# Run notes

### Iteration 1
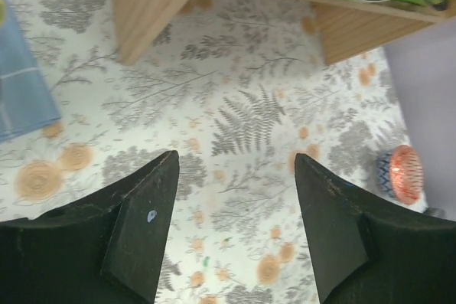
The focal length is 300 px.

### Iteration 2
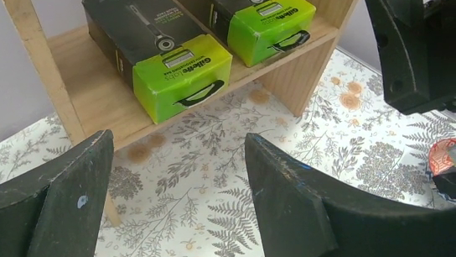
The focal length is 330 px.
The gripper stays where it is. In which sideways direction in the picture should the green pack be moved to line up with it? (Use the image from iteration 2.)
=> Left.
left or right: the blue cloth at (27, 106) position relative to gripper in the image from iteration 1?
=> Left.
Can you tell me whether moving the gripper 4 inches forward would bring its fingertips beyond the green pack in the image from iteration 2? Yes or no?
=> No.
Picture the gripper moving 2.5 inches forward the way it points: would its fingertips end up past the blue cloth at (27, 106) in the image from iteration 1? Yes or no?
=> No.
